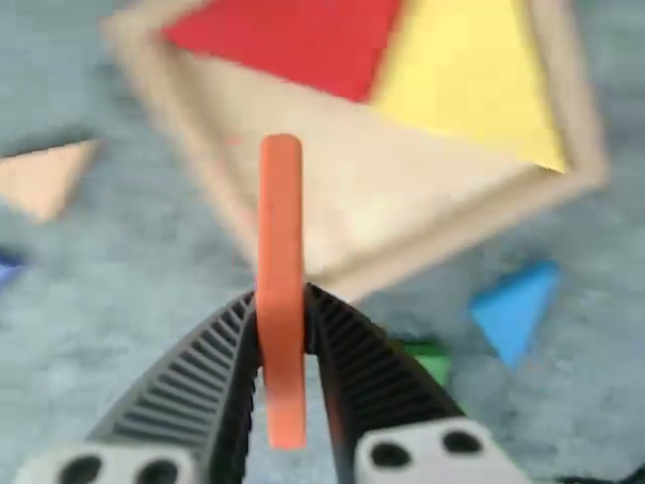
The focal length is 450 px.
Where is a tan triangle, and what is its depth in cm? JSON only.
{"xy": [45, 176], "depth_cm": 15.9}
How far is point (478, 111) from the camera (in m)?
0.148
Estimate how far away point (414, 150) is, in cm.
16.1
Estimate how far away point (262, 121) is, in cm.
15.6
